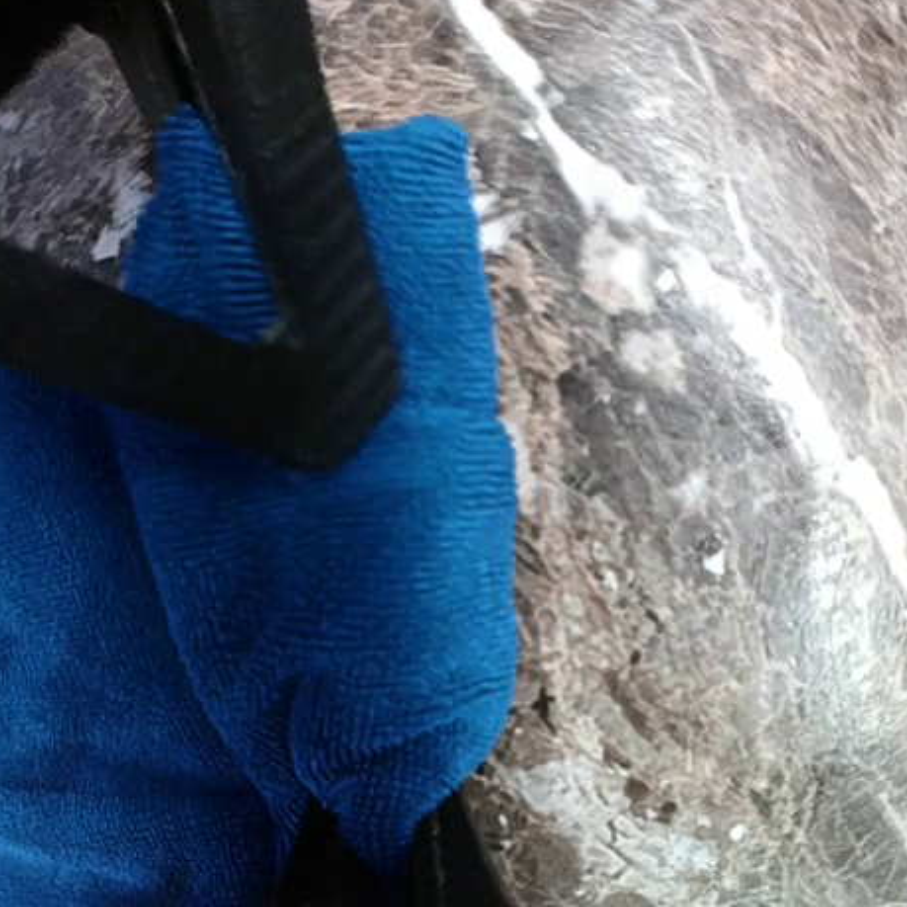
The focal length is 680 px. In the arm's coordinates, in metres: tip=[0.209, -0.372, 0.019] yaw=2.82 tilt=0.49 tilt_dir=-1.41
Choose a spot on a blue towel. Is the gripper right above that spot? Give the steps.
Blue towel: pixel (76, 645)
Spot straight below the gripper: (401, 770)
Offset right in the image ≈ -0.053 m
Offset up in the image ≈ 0.020 m
Image right, in the arm's axes = (cos(yaw), sin(yaw)) = (cos(2.82), sin(2.82)) = (-0.949, 0.316)
Image up, in the arm's axes = (-sin(yaw), cos(yaw)) = (-0.316, -0.949)
Move = offset right × image right + offset up × image up = -0.053 × (-0.949, 0.316) + 0.020 × (-0.316, -0.949) = (0.044, -0.036) m
Target = tip + move = (0.209, -0.372) + (0.044, -0.036) = (0.253, -0.408) m
Distance to move = √(0.044² + (-0.036)²) = 0.057 m
Lined up (within 0.02 m)? 0.057 ≥ 0.02, so no
